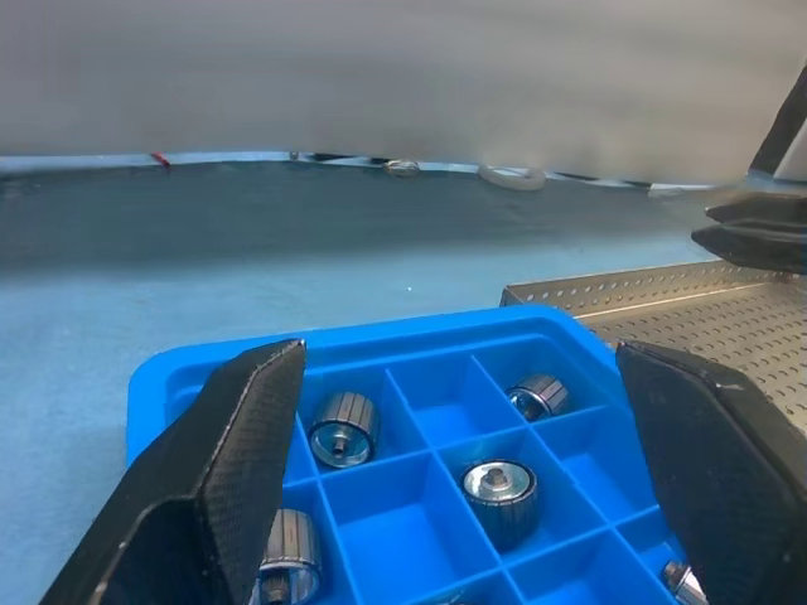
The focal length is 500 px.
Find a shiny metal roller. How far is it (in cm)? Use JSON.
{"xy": [343, 434], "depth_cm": 22.9}
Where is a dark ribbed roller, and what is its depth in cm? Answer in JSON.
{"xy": [499, 488], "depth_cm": 21.7}
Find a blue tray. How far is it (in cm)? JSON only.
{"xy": [405, 541], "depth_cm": 21.0}
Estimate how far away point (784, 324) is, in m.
0.456
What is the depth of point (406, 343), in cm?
25.9
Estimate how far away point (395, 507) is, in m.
0.220
